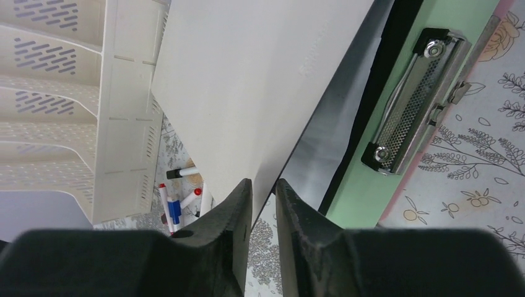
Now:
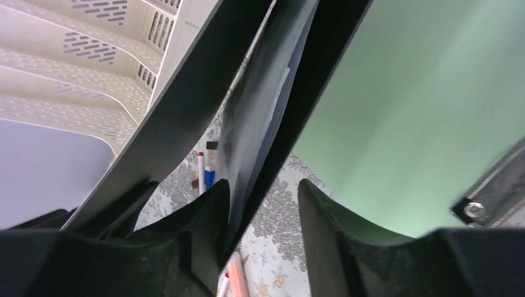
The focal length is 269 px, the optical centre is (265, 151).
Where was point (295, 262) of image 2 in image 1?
[272, 284]
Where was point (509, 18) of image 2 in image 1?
out of view
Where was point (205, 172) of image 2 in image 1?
[168, 203]
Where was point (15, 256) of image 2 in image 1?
on the gripper
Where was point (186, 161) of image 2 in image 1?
[155, 196]
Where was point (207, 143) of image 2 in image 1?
[167, 172]
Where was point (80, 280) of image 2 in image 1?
on the gripper
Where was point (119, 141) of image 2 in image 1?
[86, 190]
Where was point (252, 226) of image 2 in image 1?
hidden
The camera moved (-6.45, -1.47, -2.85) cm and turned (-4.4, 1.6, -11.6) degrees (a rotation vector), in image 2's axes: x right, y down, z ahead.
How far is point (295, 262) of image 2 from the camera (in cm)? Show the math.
In image 1: (272, 284)
Lens distortion: small
With the camera's turn undone = (272, 284) rotated by (4.4, -1.6, 11.6) degrees = (240, 257)
Shift in x = 240 - 295 = -55 px
Pixels from centre = 240 - 265 = -25 px
Depth = (focal length · move right - pixels from centre · move ahead) / shift = (269 · (-6.45) - (-25) · (-2.85)) / (-55) = (-1735.05 - 71.25) / (-55) = -1806.3 / (-55) = 32.8 cm
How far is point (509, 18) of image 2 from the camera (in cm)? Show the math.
In image 1: out of view, so can't triangulate
Depth ≈ 20.1 cm
